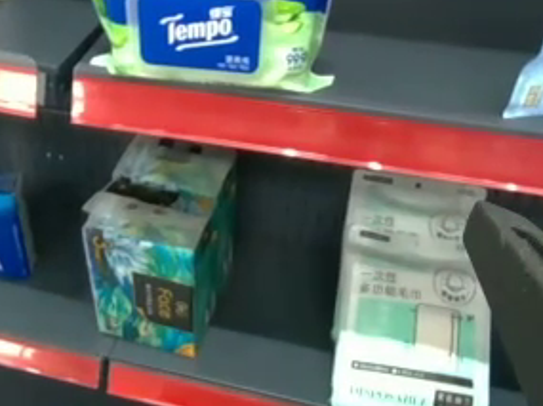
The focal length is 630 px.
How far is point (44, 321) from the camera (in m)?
0.819
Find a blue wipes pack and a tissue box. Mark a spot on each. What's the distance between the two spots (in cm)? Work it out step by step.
Blue wipes pack: pixel (210, 16), depth ≈ 47.2 cm
Tissue box: pixel (6, 260), depth ≈ 84.8 cm
Offset across the image ≈ 32.1 cm
Depth offset = 84.8 − 47.2 = 37.6 cm
Straight-line distance = √(offset across the image² + depth offset²) = √(32.1² + 37.6²) = 49.4 cm
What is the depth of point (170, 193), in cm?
72.0
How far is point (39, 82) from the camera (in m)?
0.527
